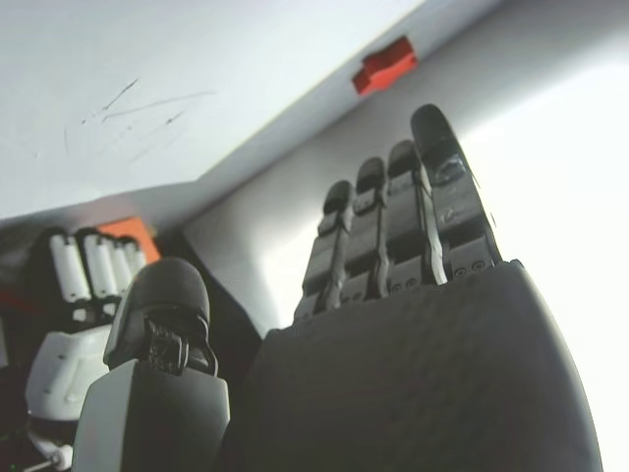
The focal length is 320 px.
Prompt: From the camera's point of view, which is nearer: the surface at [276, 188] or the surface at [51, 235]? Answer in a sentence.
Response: When the surface at [276, 188] and the surface at [51, 235] are compared by distance to the camera, the closer is the surface at [51, 235].

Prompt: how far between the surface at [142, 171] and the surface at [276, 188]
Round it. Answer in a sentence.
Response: The straight-line distance between the surface at [142, 171] and the surface at [276, 188] is 0.25m.

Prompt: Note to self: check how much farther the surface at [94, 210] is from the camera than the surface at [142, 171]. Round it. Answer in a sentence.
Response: The extra depth of the surface at [94, 210] over the surface at [142, 171] is 0.04m.

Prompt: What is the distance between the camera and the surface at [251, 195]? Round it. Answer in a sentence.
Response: Relative to the camera, the surface at [251, 195] sits at a depth of 0.51m.

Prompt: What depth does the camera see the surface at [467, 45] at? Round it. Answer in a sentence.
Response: In this image, the depth of the surface at [467, 45] is roughly 0.34m.

